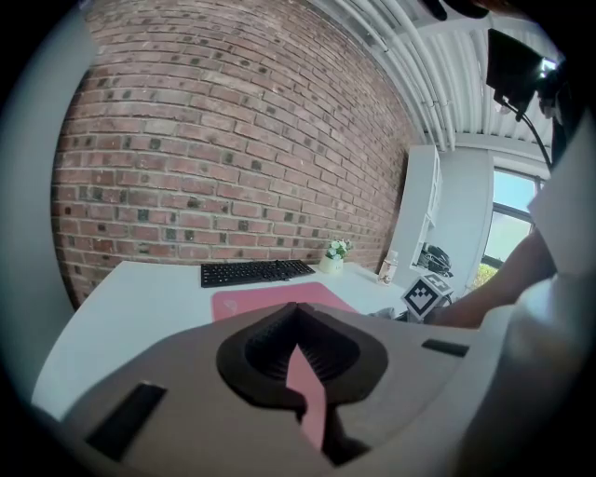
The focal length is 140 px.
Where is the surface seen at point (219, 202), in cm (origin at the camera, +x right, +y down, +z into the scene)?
(-27.3, -11.9, 45.6)

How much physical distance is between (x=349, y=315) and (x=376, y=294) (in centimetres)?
58.2

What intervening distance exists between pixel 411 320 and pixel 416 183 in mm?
1377

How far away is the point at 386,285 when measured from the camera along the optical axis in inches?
24.50

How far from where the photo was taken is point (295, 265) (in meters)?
0.614

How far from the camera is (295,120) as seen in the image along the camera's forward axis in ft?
1.653

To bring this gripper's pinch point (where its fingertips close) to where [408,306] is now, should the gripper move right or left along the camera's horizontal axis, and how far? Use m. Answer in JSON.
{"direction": "right", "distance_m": 0.215}

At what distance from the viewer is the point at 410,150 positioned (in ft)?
3.433

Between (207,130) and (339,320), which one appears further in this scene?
(207,130)

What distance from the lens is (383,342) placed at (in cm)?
5.1

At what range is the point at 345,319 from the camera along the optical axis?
0.079 metres

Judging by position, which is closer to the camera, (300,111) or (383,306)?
(383,306)

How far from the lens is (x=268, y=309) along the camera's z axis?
0.096 metres

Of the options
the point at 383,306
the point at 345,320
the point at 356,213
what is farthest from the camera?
the point at 356,213

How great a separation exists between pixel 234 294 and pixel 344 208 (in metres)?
0.724

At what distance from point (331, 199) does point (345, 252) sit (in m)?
0.291

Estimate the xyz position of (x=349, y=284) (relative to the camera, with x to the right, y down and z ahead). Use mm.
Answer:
(241, 220, 591)

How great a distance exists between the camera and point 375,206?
3.310 feet

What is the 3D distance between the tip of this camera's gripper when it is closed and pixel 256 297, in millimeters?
322

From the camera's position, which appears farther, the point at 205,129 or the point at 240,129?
the point at 240,129

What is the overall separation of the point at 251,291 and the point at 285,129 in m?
0.623

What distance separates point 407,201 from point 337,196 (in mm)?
896

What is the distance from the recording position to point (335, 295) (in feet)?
1.569

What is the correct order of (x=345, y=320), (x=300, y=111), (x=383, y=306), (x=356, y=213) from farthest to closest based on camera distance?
(x=356, y=213) > (x=300, y=111) > (x=383, y=306) > (x=345, y=320)

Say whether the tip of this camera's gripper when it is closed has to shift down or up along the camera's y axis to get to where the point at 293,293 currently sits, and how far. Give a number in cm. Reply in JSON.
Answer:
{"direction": "down", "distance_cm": 13.9}

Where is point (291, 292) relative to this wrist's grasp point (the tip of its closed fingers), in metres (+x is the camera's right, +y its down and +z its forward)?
(-0.025, 0.135, 0.339)

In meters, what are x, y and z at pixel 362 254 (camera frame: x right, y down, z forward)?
(0.548, 0.156, 1.086)
